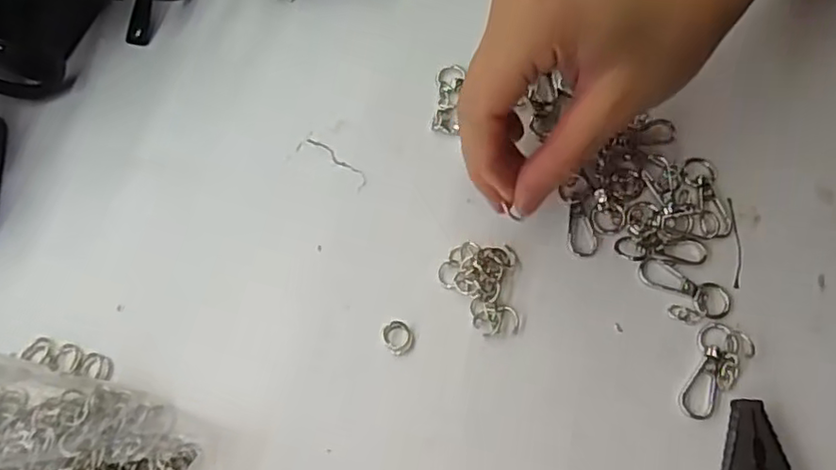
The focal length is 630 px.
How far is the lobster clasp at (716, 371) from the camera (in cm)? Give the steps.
Endpoints: (735, 327), (690, 418)
Actual size ≈ 4.2 cm
Size in pixels = √((735 − 690)² + (418 − 327)²) = 102 px
Distance = focal length × actual size ÷ size in pixels = 630 × 4.2 ÷ 102 = 25.9 cm
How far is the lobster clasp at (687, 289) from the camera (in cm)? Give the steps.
Endpoints: (637, 267), (728, 315)
Actual size ≈ 4.5 cm
Size in pixels = √((728 − 637)² + (315 − 267)²) = 103 px
Distance = focal length × actual size ÷ size in pixels = 630 × 4.5 ÷ 103 = 27.5 cm
